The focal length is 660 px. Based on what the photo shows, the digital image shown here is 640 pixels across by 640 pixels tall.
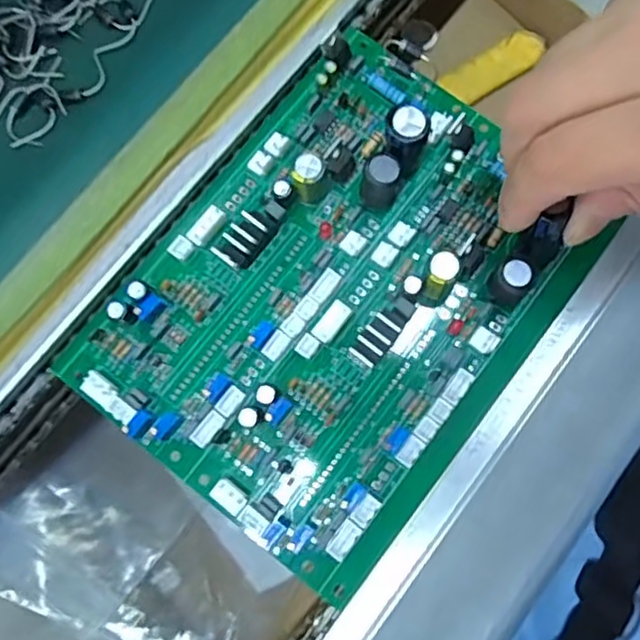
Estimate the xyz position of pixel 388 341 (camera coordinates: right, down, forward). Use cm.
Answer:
(2.5, 0.8, 24.0)

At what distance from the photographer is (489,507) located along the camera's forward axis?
0.219 m

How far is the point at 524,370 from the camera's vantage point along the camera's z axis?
0.753ft

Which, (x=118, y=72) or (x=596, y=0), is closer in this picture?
(x=118, y=72)

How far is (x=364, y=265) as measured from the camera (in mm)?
245

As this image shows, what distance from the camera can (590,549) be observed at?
321 millimetres

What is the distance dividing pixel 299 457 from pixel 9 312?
11.4cm

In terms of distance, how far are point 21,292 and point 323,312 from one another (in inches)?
4.21

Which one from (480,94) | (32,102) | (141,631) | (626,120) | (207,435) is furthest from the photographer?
(480,94)

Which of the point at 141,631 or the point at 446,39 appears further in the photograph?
the point at 446,39

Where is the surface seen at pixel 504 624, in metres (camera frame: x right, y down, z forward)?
(0.060, 0.099, 0.213)

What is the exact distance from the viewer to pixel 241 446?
23.7cm

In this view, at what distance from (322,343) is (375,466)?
0.047m

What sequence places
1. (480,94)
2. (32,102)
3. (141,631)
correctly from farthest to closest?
1. (480,94)
2. (141,631)
3. (32,102)

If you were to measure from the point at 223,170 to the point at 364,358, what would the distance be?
9.4 cm

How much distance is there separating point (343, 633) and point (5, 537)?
0.524ft

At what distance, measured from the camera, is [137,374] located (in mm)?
242

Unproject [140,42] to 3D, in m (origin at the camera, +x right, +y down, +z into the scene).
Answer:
(-0.071, -0.110, 0.260)

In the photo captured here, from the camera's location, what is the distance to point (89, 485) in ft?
1.033

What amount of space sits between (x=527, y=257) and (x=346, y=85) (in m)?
0.099

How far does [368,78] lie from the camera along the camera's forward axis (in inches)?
10.11

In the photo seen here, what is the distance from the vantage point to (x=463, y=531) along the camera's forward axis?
8.56 inches

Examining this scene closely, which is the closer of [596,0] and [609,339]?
[609,339]
